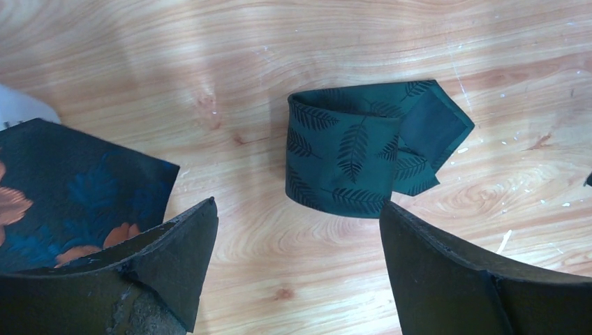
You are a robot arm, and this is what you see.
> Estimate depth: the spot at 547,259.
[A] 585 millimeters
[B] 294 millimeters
[B]
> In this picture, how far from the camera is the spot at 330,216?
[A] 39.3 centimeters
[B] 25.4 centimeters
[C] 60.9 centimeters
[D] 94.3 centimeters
[B]
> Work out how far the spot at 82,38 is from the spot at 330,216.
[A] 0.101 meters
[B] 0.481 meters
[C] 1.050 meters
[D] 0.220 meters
[D]
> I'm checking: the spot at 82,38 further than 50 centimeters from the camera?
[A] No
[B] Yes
[A]
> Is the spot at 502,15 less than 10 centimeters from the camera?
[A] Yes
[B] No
[B]
